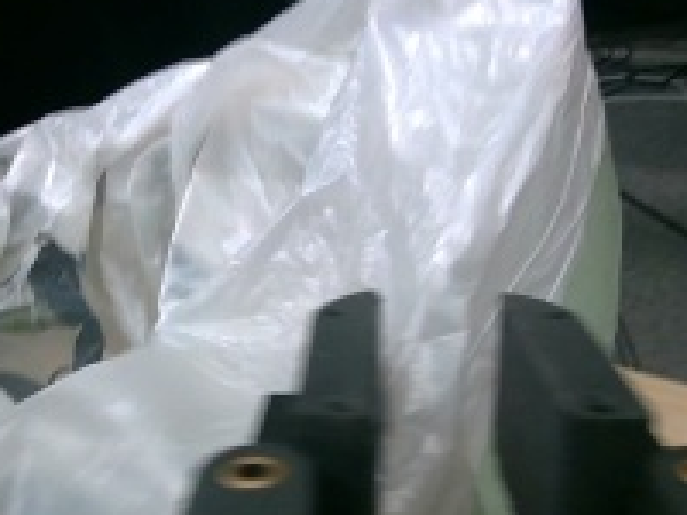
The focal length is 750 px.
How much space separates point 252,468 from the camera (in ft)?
0.236

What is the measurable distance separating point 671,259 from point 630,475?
5.009 ft

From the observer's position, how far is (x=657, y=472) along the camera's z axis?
0.070 m

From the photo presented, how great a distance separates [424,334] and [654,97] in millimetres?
2054

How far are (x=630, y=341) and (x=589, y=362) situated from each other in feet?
4.386

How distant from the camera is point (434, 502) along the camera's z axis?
112mm

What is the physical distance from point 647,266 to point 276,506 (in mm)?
1528

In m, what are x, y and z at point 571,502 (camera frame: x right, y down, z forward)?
(0.024, 0.026, 0.077)

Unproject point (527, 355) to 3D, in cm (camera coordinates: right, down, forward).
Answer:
(2.3, 1.2, 9.0)

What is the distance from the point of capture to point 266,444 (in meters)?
0.076

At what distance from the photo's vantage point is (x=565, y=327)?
0.323ft

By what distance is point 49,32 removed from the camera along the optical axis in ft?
4.383

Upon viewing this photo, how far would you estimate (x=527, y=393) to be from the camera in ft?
0.292

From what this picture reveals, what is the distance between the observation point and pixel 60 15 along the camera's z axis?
52.95 inches

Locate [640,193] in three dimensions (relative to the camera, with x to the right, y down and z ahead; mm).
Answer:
(665, -141, 1656)

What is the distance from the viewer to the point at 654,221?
1.569 m
